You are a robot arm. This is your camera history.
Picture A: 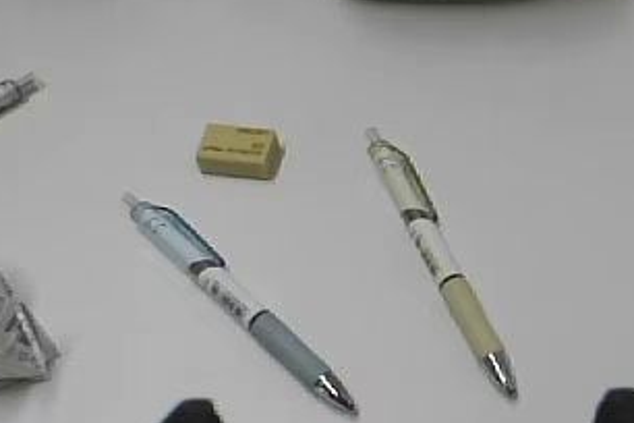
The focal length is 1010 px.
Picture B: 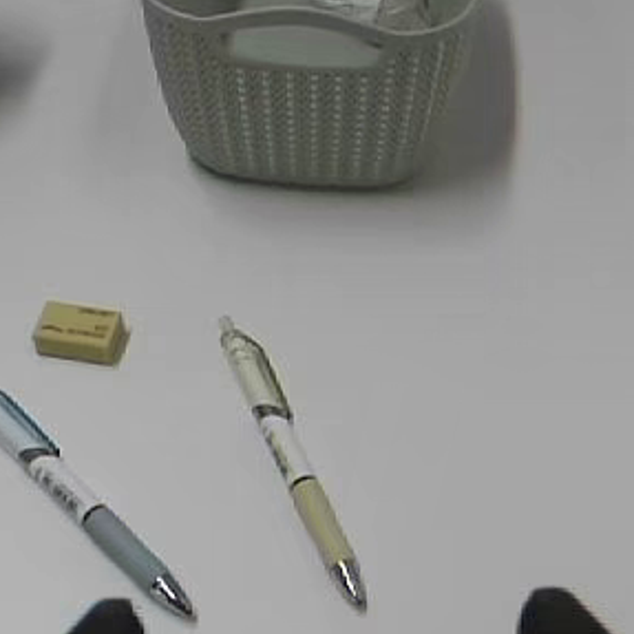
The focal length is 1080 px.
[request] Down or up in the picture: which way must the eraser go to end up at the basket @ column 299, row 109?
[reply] Up
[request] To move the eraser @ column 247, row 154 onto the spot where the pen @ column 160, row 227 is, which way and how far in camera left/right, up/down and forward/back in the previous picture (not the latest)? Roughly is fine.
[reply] Left 0.03 m, down 0.03 m, back 0.02 m
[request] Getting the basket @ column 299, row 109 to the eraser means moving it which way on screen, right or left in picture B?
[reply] Left
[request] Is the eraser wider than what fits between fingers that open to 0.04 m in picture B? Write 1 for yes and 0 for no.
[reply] 0
